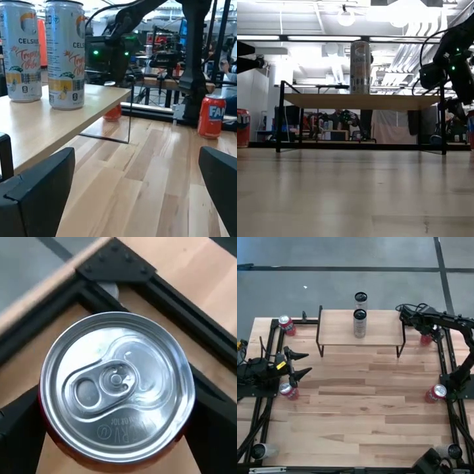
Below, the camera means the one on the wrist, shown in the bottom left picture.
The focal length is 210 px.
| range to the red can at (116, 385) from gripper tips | 2.8 cm |
